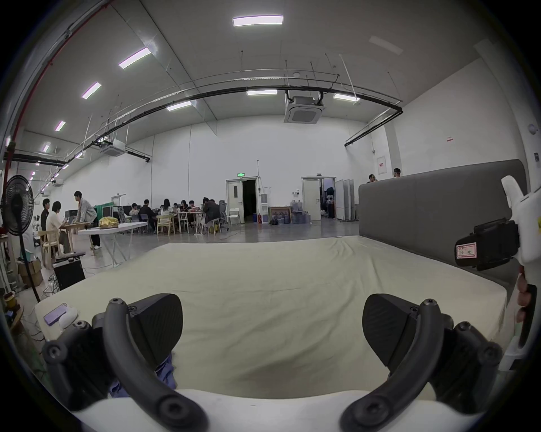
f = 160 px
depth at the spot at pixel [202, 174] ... 707.0 centimetres
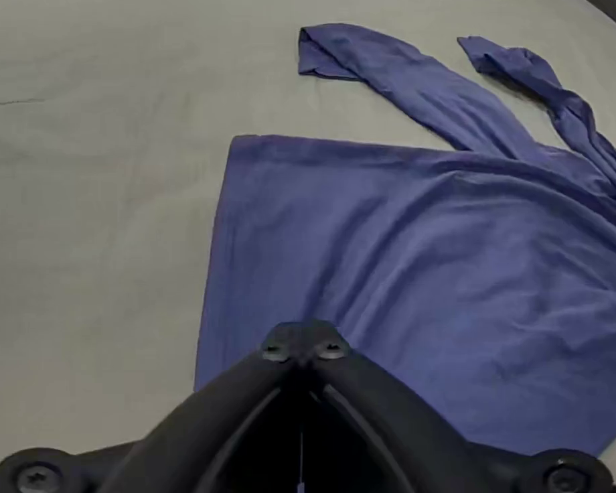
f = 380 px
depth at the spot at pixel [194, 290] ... 24.6 centimetres
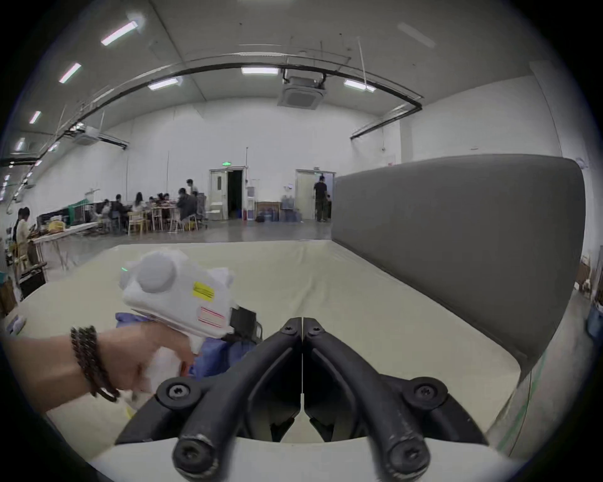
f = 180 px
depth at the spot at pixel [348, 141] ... 702.5 centimetres
